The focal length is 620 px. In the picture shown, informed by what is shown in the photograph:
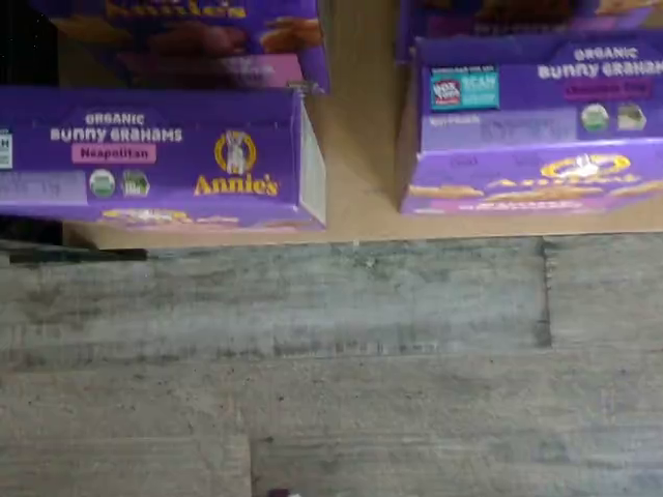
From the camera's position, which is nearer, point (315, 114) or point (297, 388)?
point (315, 114)

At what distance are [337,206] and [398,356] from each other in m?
0.138

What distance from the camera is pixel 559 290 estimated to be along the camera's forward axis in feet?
1.611

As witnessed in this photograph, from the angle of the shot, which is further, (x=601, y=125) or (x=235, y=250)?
(x=235, y=250)

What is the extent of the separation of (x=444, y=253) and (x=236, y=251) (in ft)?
0.552

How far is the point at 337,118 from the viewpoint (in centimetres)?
43.5

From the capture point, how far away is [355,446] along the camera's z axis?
1.614ft

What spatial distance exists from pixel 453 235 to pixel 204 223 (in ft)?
0.638

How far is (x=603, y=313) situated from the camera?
1.601 ft

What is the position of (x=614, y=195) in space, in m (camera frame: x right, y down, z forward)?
(0.145, -0.034, 0.333)

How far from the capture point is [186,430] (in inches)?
19.71

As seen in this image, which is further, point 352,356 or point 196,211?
point 352,356

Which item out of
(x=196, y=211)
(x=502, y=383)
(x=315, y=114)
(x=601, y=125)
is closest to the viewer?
(x=601, y=125)

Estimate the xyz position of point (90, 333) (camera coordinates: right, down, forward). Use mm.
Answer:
(-203, 60, 510)

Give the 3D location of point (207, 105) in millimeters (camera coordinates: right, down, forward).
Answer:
(-50, -58, 234)

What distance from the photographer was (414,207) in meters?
0.382

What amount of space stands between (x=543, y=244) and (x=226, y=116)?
33.3 cm

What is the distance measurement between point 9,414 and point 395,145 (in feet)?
1.233

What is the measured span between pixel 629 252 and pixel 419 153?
12.73 inches

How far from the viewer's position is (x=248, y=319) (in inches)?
19.82

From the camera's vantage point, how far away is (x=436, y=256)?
0.498m

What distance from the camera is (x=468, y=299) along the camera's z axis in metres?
0.494

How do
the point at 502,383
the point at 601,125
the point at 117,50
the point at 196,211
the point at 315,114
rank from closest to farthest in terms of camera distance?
the point at 601,125 < the point at 196,211 < the point at 117,50 < the point at 315,114 < the point at 502,383
